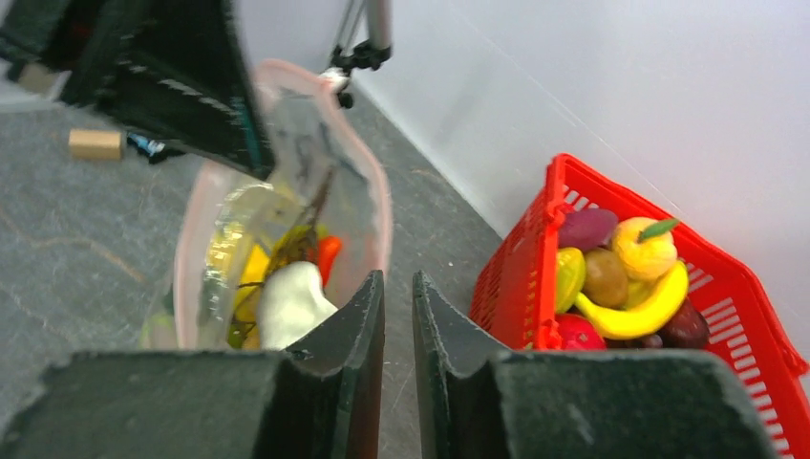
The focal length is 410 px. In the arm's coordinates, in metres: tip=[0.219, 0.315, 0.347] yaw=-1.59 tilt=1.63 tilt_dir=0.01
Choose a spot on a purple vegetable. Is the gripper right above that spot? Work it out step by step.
Purple vegetable: at (588, 225)
Where the gripper would land: below the image
Error right in the image ≈ 0.275 m
Error up in the image ≈ 0.226 m
Image right, in the arm's axes = (cos(yaw), sin(yaw)) = (cos(-1.59), sin(-1.59)) = (-0.019, -1.000)
Image up, in the arm's axes = (-sin(yaw), cos(yaw)) = (1.000, -0.019)
Move = error right × image right + error up × image up = 0.275 × (-0.019, -1.000) + 0.226 × (1.000, -0.019) = (0.221, -0.279) m
Target = tip + move = (0.219, 0.315) + (0.221, -0.279) = (0.440, 0.036) m
Distance to move = √(0.221² + (-0.279)²) = 0.356 m
Lined up (within 0.02 m)? 0.356 ≥ 0.02, so no
